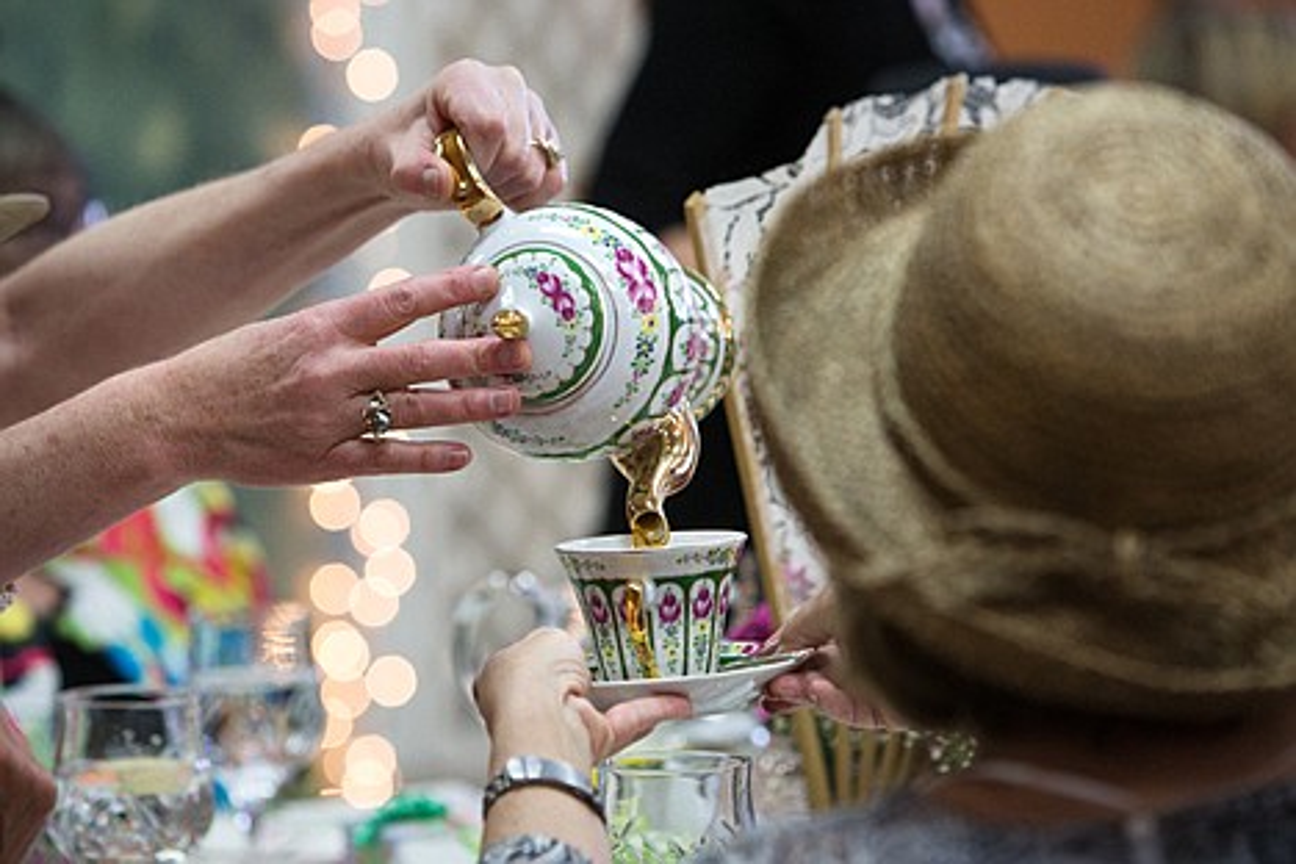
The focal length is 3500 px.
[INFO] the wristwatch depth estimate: 5 feet
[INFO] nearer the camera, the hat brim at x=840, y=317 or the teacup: the hat brim
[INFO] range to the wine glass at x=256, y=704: 7 feet
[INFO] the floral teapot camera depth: 6 feet
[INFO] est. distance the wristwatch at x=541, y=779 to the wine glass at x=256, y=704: 2 feet
